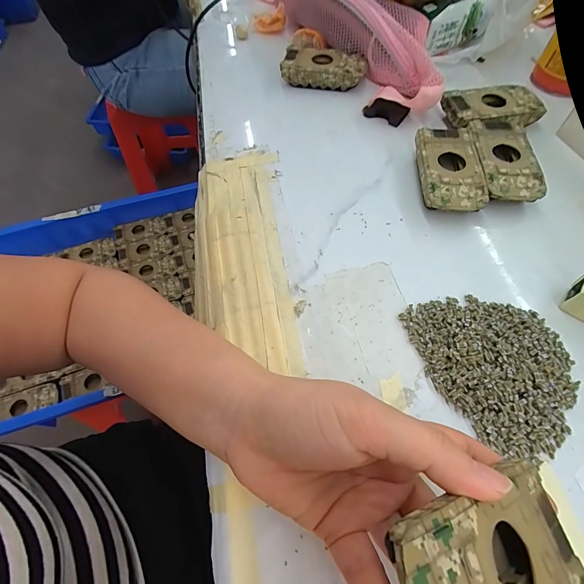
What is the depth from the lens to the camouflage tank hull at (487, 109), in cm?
34.5
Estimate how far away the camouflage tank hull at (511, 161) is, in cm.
30.9
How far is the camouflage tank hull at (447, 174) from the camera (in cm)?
30.5
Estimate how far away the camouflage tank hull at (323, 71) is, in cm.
39.5
